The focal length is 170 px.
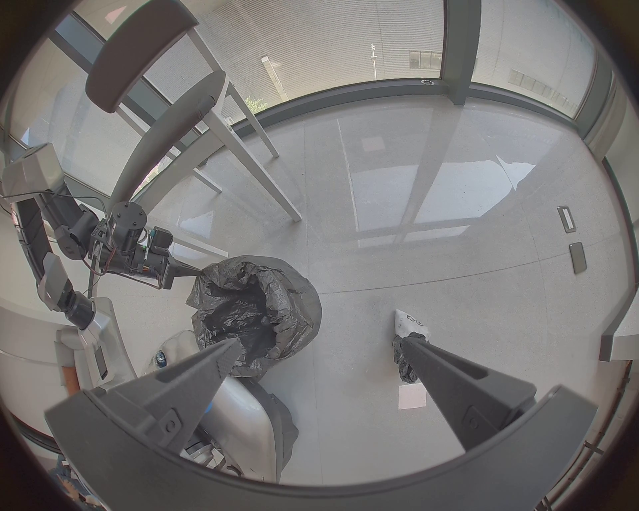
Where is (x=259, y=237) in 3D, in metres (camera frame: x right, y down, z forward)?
(-0.221, -0.069, 0.620)

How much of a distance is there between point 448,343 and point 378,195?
0.491 m

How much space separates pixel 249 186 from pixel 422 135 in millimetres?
772

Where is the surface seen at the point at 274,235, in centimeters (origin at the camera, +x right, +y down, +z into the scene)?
(-16.0, -7.4, 60.3)

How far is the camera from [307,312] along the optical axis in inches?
11.82

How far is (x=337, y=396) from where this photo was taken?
0.412 metres

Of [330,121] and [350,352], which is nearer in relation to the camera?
[350,352]

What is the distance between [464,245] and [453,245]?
1.43 inches

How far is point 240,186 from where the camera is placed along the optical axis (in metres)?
0.729

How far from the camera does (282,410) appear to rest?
34.6 centimetres

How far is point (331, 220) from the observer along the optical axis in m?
0.555

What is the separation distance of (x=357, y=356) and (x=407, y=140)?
78.1 centimetres

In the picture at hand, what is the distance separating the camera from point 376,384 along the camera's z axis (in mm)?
395

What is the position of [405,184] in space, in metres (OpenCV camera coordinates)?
(0.290, -0.240, 0.516)

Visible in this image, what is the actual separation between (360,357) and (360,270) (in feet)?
0.803

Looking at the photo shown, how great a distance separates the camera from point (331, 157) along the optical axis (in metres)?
0.626

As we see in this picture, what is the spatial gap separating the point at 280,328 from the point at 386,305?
30.8 cm

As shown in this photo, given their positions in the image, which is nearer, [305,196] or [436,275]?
[436,275]

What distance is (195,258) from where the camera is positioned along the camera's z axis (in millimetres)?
696

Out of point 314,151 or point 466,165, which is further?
point 314,151

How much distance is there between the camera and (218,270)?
1.076ft

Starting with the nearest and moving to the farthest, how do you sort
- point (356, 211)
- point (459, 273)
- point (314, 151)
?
point (459, 273) → point (356, 211) → point (314, 151)

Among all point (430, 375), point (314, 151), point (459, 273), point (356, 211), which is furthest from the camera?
point (314, 151)
